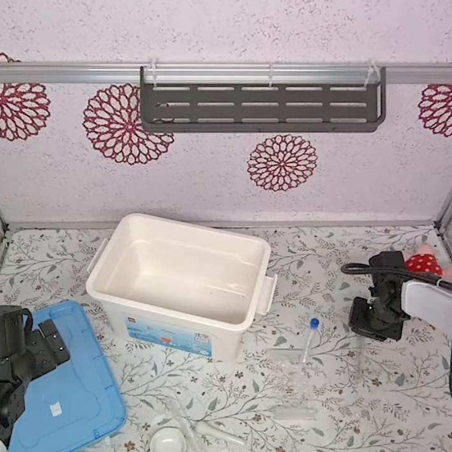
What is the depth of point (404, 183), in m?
1.187
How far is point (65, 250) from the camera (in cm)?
118.9
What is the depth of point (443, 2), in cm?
87.1
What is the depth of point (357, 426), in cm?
89.9
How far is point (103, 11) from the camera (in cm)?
87.3
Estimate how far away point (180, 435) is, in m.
0.867
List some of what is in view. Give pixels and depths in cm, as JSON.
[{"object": "white plastic storage bin", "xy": [169, 291], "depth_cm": 110.5}, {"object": "white round dish large", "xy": [168, 444], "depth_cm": 86.5}, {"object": "clear glass test tube", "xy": [206, 429], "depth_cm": 88.4}]
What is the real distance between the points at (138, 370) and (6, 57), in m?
0.683
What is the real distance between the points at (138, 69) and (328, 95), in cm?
38.5
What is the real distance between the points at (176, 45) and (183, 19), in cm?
5.0
